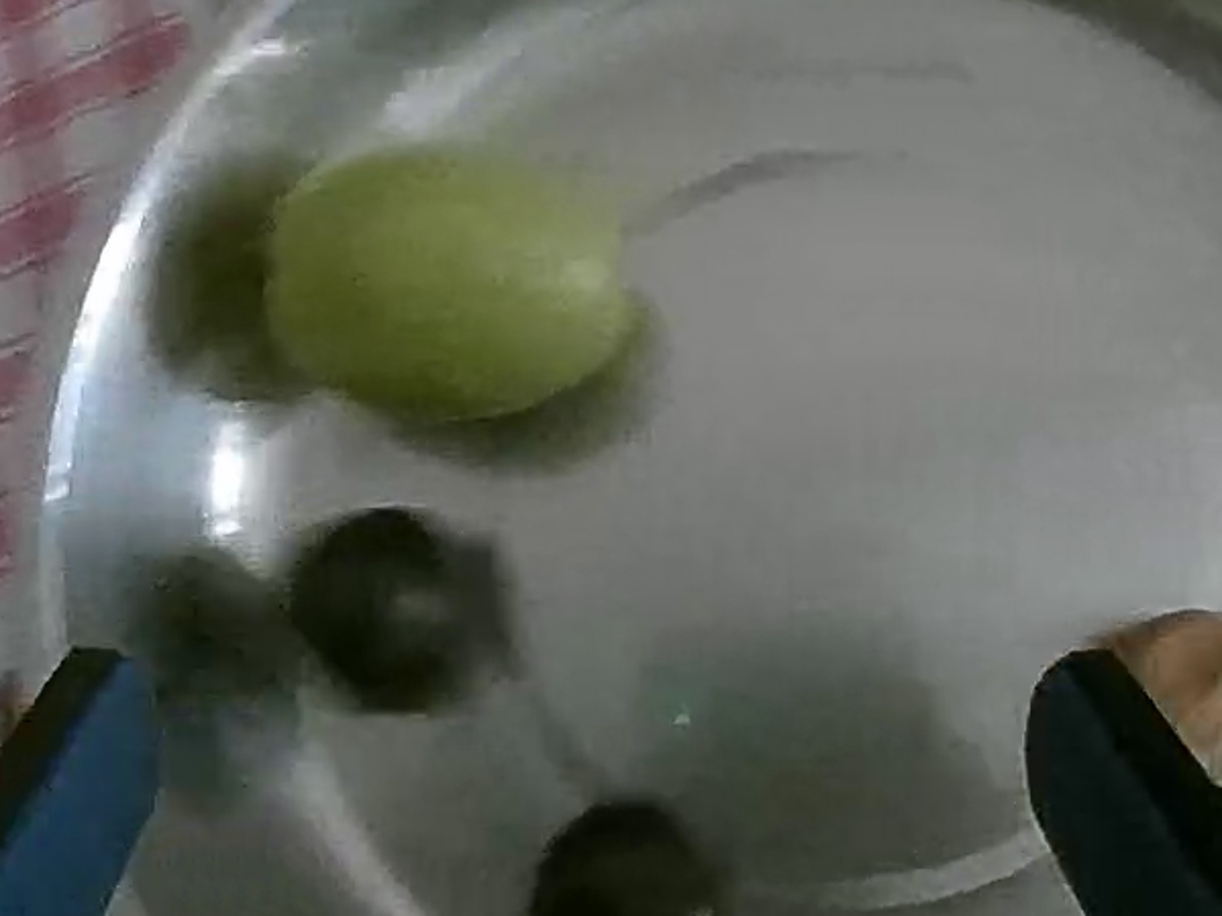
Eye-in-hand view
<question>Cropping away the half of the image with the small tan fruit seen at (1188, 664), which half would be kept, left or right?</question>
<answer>left</answer>
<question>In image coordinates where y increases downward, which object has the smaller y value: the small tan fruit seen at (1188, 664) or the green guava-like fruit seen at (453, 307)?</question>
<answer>the green guava-like fruit</answer>
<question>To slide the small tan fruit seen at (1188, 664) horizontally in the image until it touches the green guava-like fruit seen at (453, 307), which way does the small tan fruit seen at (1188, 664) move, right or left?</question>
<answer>left</answer>
